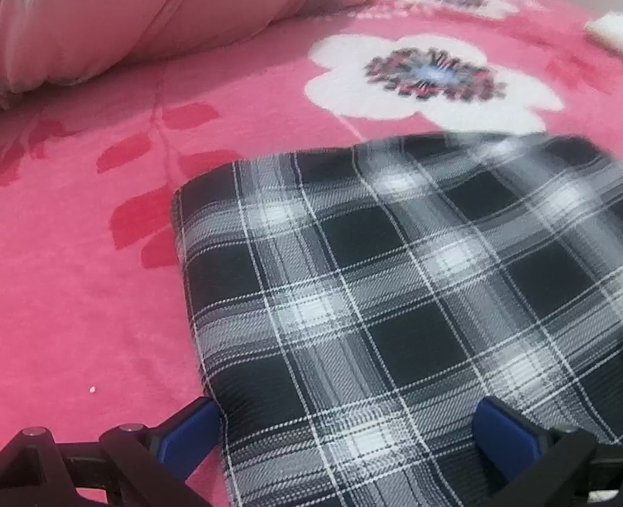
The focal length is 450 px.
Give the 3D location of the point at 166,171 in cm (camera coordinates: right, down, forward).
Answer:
(-9.9, -5.7, 29.0)

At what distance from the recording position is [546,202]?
0.615 feet

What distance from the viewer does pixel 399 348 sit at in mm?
154

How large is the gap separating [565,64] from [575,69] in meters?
0.014

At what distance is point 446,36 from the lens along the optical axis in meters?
0.485

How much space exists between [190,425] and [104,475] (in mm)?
36

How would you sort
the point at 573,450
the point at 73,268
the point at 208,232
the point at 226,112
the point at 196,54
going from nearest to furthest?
the point at 573,450 < the point at 208,232 < the point at 73,268 < the point at 226,112 < the point at 196,54

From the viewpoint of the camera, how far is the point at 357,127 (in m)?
0.324

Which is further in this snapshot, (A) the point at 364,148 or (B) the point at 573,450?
(A) the point at 364,148

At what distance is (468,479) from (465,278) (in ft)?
0.268

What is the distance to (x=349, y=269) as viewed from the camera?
0.180 metres

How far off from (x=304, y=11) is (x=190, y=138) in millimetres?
302

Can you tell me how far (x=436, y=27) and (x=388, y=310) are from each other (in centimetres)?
48.7

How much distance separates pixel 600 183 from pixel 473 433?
14.4 cm

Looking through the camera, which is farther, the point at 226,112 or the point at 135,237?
the point at 226,112

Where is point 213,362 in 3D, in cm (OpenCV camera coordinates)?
(-3.6, 3.9, 15.7)

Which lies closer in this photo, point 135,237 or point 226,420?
point 226,420

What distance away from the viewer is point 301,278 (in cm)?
17.8

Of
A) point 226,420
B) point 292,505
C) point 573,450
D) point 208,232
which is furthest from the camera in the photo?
point 208,232

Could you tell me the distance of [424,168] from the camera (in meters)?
0.226

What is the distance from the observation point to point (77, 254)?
234 millimetres

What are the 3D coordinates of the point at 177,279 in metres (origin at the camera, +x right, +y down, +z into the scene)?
(-0.068, 0.012, 0.216)

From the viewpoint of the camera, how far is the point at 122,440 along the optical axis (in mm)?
87
